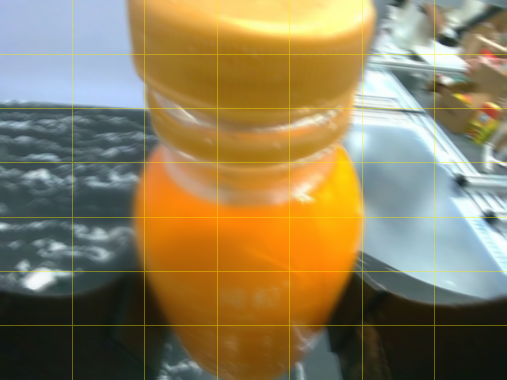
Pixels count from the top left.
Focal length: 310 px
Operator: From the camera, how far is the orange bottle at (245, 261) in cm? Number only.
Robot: 6.5
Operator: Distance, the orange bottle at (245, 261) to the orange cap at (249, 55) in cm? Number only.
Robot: 4.0
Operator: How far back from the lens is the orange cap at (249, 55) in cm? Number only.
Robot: 4.2
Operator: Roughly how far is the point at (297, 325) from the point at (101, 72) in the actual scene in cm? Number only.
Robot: 85.0
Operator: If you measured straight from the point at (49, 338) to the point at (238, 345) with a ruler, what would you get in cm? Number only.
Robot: 4.6
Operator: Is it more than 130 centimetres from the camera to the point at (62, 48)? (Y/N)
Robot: N
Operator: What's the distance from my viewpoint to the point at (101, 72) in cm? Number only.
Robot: 75.8
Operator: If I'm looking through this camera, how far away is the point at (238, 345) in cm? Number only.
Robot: 8.2
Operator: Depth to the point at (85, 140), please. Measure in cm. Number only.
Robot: 67.1
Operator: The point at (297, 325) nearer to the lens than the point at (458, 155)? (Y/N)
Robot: Y
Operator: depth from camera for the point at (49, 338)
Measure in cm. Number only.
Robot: 5.3
